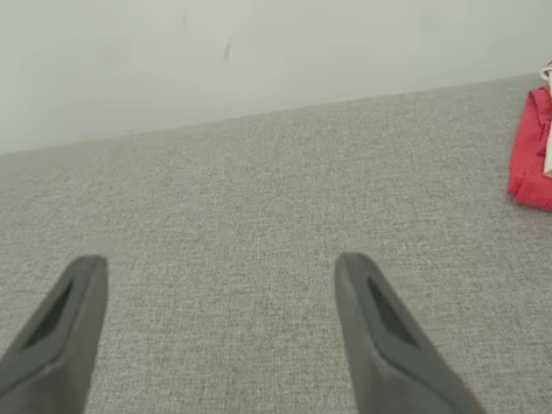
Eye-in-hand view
Measure the straight-line distance from the spot at pixel (176, 359) to the spot at pixel (540, 53). Answer in cm.
42.8 centimetres.
Which is farther away in this picture, the spot at pixel (37, 224) or the spot at pixel (384, 392)?
The spot at pixel (37, 224).
Please report the distance between the lens and the spot at pixel (204, 205). Answer in cm.
28.7 centimetres.
From where the camera is, is the spot at pixel (340, 236) the more distant one compared to the spot at pixel (176, 359)? Return a boolean.
True
I want to know how far the spot at pixel (540, 53) is from the camera. Answer in cm.
49.5 centimetres.
Looking at this photo, what's the depth of the spot at pixel (529, 307) (cm)?
20.4 centimetres.
